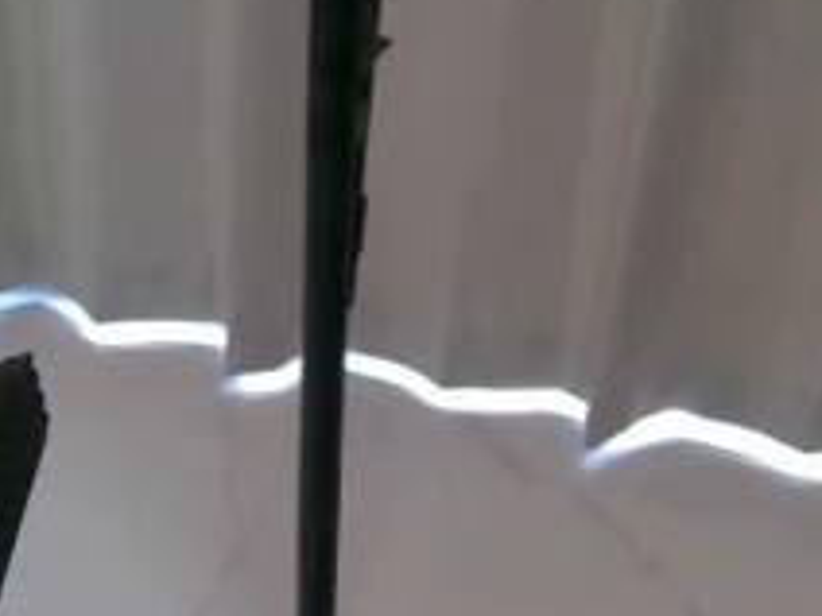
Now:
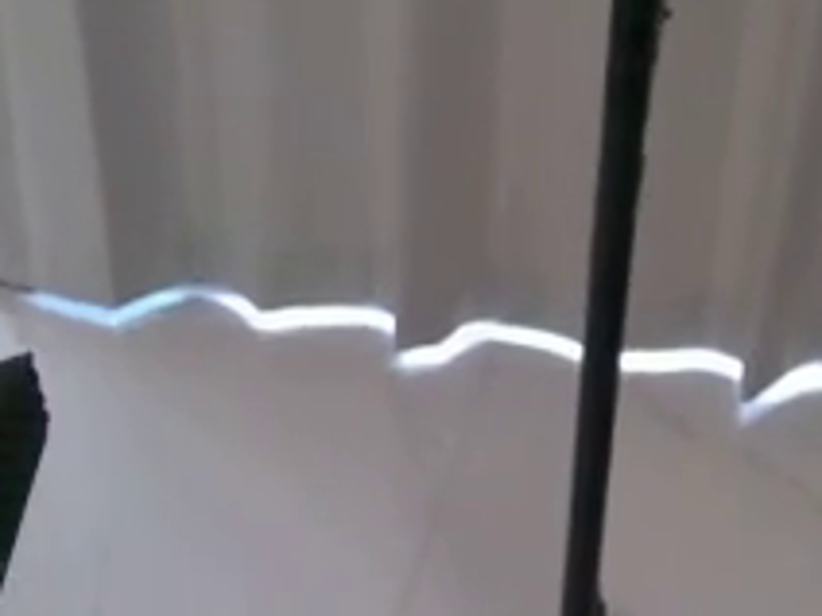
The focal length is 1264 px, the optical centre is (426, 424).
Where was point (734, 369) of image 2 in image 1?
[580, 414]
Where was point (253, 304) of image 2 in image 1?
[90, 314]
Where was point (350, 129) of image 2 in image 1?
[191, 137]
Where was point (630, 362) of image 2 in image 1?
[474, 398]
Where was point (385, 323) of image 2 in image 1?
[221, 344]
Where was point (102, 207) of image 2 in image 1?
out of view
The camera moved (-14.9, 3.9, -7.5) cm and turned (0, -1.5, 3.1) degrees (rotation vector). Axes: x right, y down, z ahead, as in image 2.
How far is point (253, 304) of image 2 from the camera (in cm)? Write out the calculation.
In image 1: (90, 314)
Lens distortion: small
Corrected for the turn = (90, 314) rotated by (0, 1.5, -3.1) degrees = (120, 332)
Shift in x = 120 - 253 = -133 px
Pixels from centre = 120 - 426 = -306 px
Depth = (focal length * move right - pixels from centre * move ahead) / shift = (1264 * (-14.9) - (-306) * (-7.5)) / (-133) = (-18833.6 - 2295) / (-133) = -21128.6 / (-133) = 158.9 cm
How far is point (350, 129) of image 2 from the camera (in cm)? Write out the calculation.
In image 1: (191, 137)
Lens distortion: small
Corrected for the turn = (191, 137) rotated by (0, 1.5, -3.1) degrees = (210, 151)
Shift in x = 210 - 350 = -140 px
Pixels from centre = 210 - 426 = -216 px
Depth = (focal length * move right - pixels from centre * move ahead) / shift = (1264 * (-14.9) - (-216) * (-7.5)) / (-140) = (-18833.6 - 1620) / (-140) = -20453.6 / (-140) = 146.1 cm
